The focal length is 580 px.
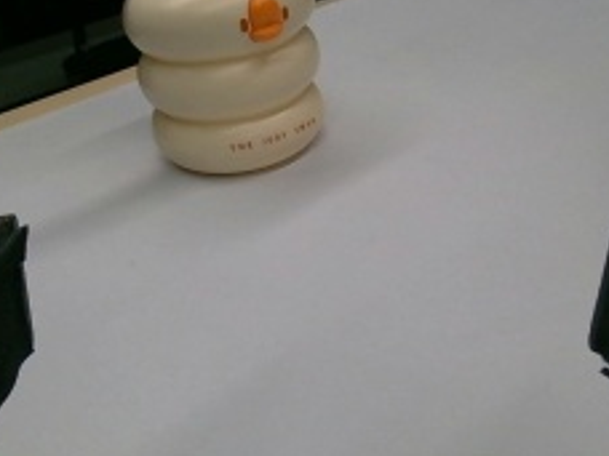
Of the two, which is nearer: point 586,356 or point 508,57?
point 586,356

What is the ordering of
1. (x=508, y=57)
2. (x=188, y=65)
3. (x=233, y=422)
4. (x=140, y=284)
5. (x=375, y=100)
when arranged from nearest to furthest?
(x=233, y=422)
(x=140, y=284)
(x=188, y=65)
(x=375, y=100)
(x=508, y=57)

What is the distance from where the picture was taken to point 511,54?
44.5cm

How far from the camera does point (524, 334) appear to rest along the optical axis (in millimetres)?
208

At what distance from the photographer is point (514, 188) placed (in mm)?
288

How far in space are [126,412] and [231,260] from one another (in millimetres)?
87

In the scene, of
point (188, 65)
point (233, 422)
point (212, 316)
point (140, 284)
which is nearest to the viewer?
point (233, 422)

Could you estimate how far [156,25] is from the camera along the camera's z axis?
0.273 metres

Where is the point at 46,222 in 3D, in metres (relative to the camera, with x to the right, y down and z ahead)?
(-0.136, -0.003, 0.296)

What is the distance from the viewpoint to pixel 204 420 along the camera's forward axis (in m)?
0.186

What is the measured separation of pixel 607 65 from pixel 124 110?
34.2cm

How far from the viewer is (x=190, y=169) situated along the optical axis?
1.052 feet

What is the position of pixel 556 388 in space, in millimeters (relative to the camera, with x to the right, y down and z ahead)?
(80, 51, 188)

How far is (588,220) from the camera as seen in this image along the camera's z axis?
10.31 inches

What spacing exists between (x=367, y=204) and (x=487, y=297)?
0.270 feet

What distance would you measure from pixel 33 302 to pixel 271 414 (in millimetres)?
122

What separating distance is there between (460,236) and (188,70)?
0.153 metres

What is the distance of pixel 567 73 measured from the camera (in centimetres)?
40.5

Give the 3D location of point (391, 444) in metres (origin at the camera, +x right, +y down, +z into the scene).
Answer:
(0.026, 0.065, 0.175)

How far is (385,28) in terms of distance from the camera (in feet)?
1.758

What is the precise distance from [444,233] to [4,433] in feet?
0.629

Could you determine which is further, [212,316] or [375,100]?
[375,100]

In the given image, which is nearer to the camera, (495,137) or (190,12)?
(190,12)
